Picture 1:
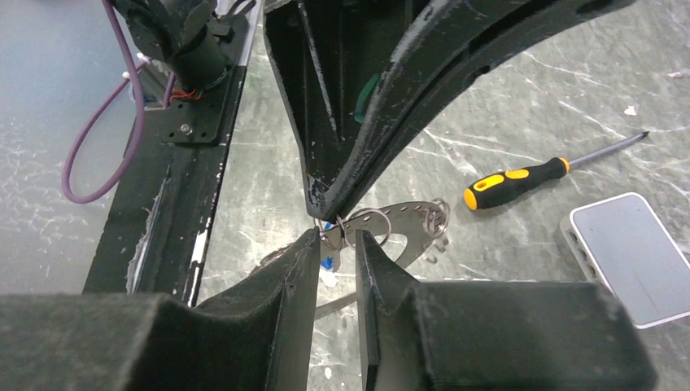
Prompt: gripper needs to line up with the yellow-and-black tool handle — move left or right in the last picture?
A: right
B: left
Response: A

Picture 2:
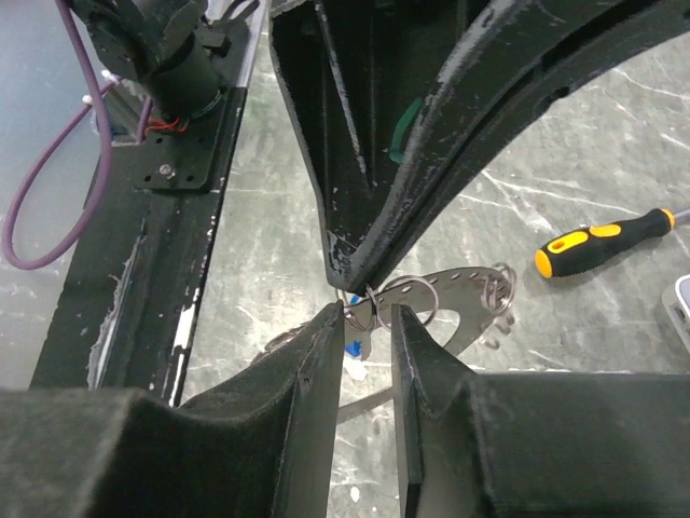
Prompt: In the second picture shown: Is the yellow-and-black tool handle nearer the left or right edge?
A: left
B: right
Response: B

